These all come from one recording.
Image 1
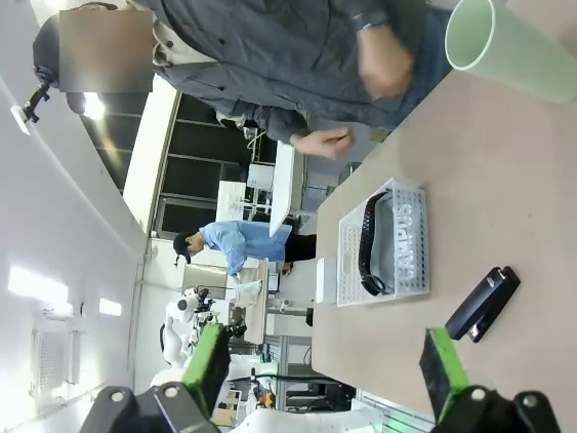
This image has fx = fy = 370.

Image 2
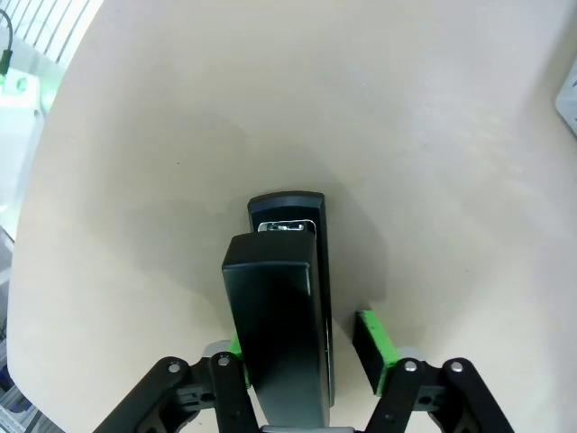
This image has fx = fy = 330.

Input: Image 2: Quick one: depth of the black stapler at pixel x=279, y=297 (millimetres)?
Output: ~96 mm
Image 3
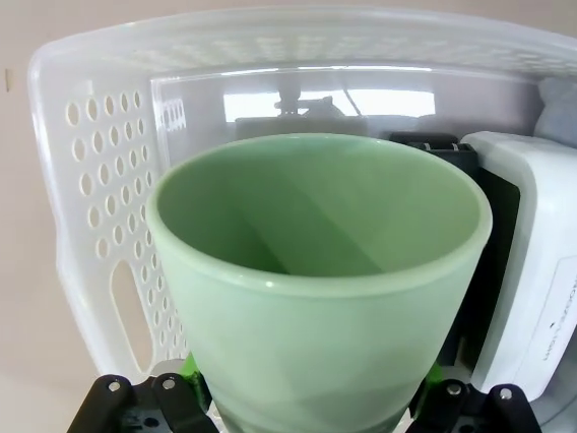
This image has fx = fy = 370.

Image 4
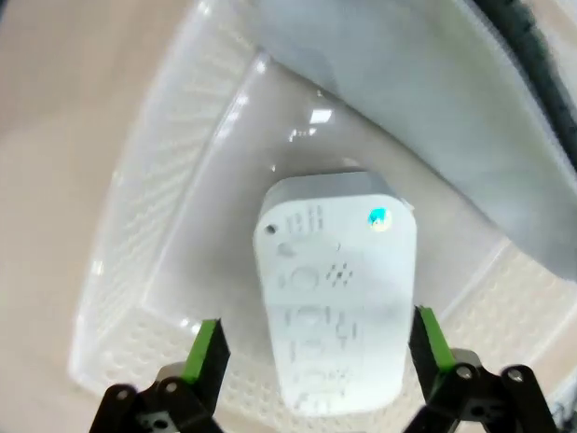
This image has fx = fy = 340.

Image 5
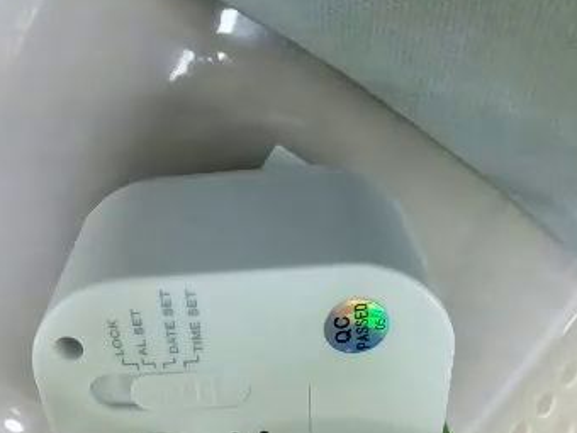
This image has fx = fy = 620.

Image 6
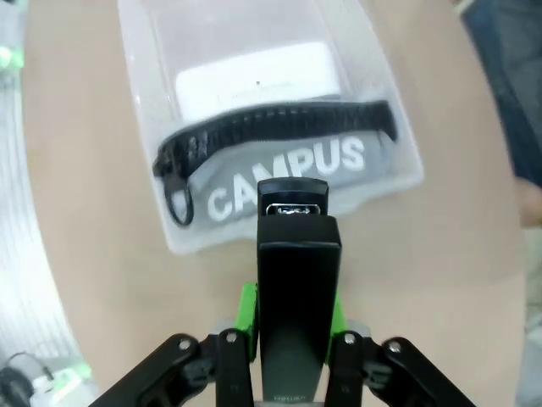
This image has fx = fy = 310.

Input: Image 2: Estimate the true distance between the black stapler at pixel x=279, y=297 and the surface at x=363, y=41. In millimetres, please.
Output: ~106 mm
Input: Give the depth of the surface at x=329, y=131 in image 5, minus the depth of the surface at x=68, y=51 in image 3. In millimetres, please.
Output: 63 mm
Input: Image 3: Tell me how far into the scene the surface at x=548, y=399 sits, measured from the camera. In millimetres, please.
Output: ~134 mm
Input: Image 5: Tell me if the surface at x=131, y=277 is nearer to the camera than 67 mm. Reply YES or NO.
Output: NO
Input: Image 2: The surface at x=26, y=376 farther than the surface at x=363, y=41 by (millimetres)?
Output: ~98 mm
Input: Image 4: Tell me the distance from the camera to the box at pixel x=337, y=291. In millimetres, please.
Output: ~137 mm
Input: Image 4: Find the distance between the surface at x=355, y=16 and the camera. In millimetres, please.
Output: ~96 mm
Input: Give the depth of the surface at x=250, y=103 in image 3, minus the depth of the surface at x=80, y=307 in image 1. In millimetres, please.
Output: -3197 mm
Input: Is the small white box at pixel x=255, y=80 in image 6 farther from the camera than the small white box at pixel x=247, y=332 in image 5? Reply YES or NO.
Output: YES
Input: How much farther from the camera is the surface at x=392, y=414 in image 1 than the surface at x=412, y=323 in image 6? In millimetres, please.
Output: 573 mm
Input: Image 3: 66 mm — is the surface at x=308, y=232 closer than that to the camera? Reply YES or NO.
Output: NO
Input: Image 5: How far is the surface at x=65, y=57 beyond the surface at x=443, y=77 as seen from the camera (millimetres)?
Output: ~36 mm
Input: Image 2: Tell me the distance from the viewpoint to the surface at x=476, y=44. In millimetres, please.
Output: ~111 mm
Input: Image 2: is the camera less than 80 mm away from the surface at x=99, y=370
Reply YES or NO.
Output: NO
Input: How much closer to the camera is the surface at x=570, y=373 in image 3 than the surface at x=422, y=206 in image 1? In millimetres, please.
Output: 523 mm
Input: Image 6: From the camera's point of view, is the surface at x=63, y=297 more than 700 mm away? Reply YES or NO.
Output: NO
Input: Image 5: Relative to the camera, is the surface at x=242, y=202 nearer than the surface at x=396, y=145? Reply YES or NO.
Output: YES
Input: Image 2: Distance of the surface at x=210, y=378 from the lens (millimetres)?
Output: ~102 mm
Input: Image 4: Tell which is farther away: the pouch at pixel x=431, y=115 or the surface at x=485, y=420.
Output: the pouch at pixel x=431, y=115
